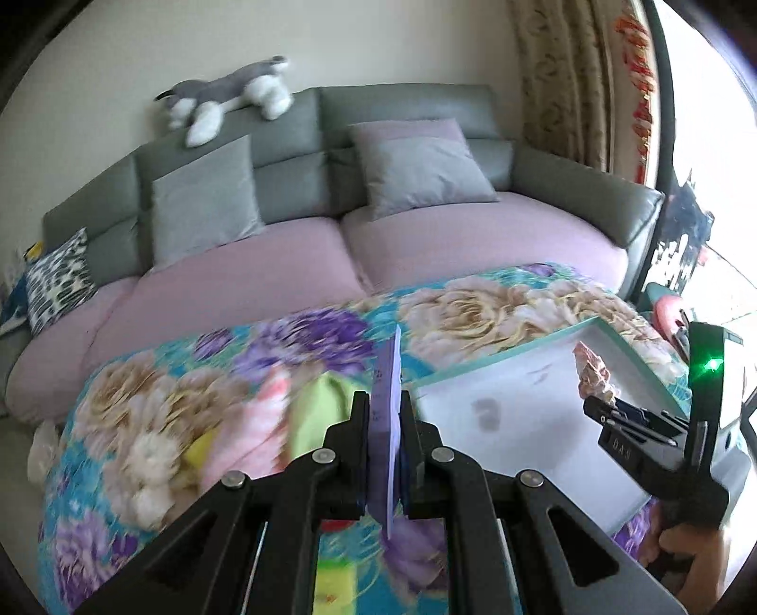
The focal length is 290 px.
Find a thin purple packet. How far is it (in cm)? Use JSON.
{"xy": [387, 385], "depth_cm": 10.4}
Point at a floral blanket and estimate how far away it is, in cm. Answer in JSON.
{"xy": [177, 387], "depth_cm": 34.4}
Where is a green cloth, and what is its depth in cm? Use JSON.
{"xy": [321, 404], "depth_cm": 26.5}
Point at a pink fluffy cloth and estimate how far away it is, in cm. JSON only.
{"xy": [250, 438], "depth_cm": 21.7}
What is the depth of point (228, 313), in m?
0.49
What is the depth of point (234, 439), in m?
0.21
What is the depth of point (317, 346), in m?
0.39
